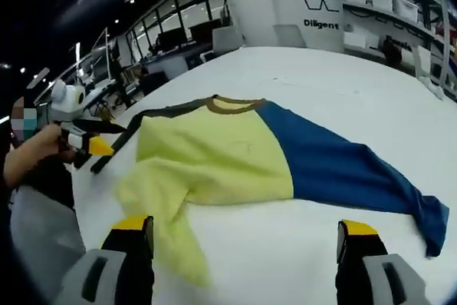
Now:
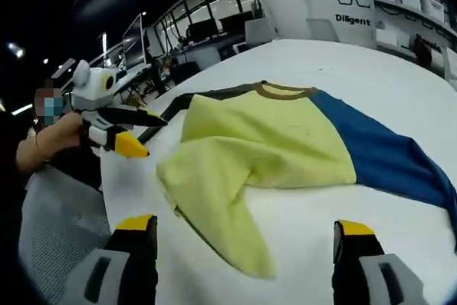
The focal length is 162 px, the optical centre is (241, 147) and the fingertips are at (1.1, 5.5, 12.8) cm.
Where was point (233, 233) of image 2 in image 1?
[173, 248]
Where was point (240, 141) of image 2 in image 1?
[177, 164]
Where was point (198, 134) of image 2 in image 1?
[148, 154]
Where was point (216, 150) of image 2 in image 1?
[157, 172]
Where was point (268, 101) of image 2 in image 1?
[216, 117]
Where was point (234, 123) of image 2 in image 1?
[176, 144]
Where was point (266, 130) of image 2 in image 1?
[208, 149]
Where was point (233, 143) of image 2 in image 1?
[170, 166]
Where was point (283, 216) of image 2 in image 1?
[219, 231]
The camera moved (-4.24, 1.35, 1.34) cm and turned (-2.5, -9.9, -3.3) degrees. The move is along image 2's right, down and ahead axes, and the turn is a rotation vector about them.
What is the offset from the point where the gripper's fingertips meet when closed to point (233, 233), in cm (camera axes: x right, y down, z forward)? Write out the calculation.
Match in image 1: (173, 248)
Lens distortion: too large to triangulate
Depth ≈ 14.3 cm
Right of the camera ≈ -0.8 cm
Down from the camera ≈ 8.5 cm
From the fingertips = (right, down, depth) − fingertips = (-0.8, 8.5, 14.3) − (1.1, 5.5, 12.8) = (-1.9, 3.0, 1.5) cm
If I closed now, would that point be between the fingertips? no
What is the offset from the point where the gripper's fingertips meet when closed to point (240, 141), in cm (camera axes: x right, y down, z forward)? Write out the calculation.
Match in image 1: (177, 164)
Lens distortion: too large to triangulate
Depth ≈ 17.8 cm
Right of the camera = (x − centre x) × depth ÷ focal length = (240 − 241) × 17.8 ÷ 162 = -0.1 cm
Down from the camera = (y − centre y) × depth ÷ focal length = (141 − 147) × 17.8 ÷ 162 = -0.7 cm
From the fingertips = (right, down, depth) − fingertips = (-0.1, -0.7, 17.8) − (1.1, 5.5, 12.8) = (-1.2, -6.2, 5.0) cm
If I closed now, would that point be between the fingertips? no
